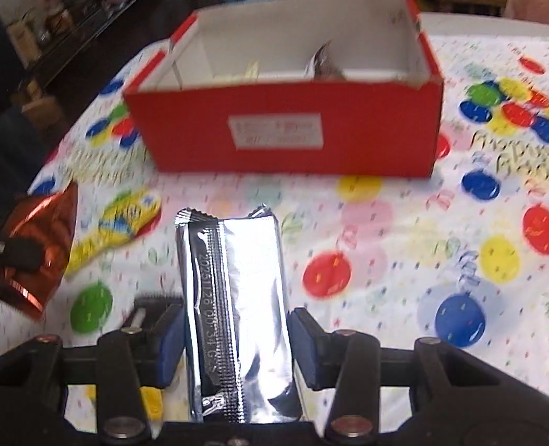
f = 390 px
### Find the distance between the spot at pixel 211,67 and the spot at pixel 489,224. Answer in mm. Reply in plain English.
approx 412 mm

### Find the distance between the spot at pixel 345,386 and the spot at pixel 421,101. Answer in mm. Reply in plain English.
approx 259 mm

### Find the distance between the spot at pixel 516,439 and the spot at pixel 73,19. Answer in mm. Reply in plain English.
approx 3409 mm

